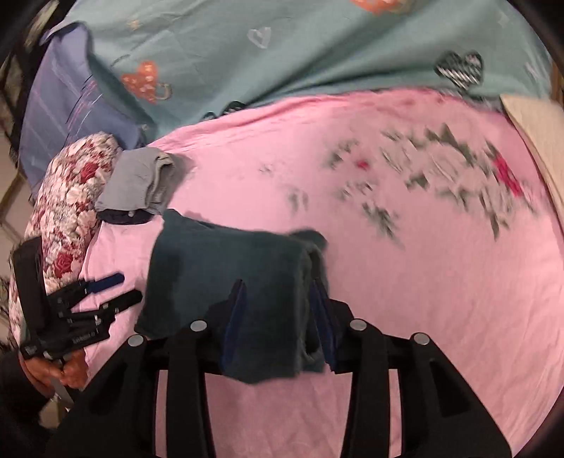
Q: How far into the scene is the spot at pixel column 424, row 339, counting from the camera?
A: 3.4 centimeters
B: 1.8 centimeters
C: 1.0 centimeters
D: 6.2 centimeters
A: D
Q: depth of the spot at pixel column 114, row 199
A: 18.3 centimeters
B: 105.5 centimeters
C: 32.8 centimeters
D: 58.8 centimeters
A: C
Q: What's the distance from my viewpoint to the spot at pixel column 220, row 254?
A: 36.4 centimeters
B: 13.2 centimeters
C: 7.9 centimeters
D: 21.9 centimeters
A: D
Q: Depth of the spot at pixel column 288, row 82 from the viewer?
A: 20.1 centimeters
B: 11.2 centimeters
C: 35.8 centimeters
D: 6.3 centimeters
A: C
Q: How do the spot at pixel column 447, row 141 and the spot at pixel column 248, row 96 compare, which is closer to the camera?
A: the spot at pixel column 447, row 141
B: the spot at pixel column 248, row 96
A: A
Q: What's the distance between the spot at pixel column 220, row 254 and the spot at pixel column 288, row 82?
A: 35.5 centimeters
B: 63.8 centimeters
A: A
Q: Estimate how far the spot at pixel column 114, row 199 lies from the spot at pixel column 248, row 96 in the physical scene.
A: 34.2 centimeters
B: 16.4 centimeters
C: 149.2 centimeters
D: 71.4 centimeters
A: A
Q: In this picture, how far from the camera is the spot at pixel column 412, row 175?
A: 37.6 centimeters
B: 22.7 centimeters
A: B
